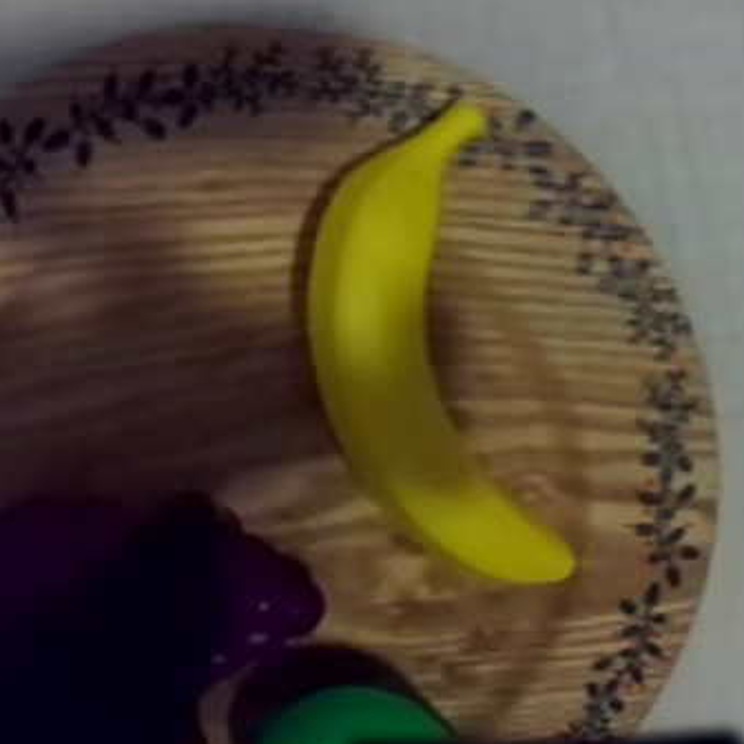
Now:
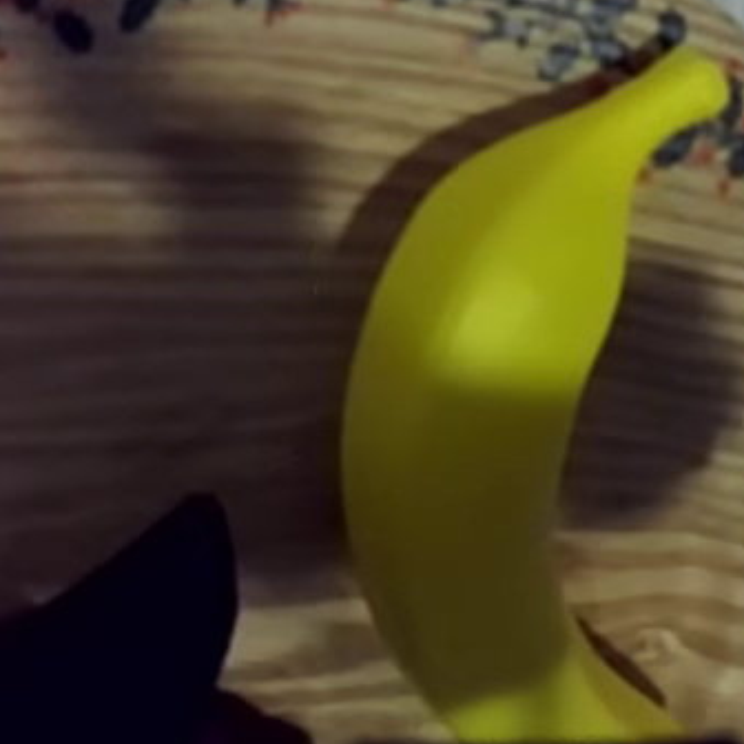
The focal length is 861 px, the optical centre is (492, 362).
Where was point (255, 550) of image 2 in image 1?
[265, 423]
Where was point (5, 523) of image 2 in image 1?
[113, 422]
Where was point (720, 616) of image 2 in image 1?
[575, 461]
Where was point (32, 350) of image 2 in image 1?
[132, 307]
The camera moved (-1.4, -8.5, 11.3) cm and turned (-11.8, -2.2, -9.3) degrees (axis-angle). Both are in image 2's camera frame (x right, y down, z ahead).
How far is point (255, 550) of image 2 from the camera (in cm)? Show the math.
Same point in image 1: (265, 423)
Lens distortion: too large to triangulate
Depth ≈ 16.2 cm
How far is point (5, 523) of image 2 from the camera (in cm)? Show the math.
Same point in image 1: (113, 422)
Lens distortion: too large to triangulate
Depth ≈ 14.7 cm
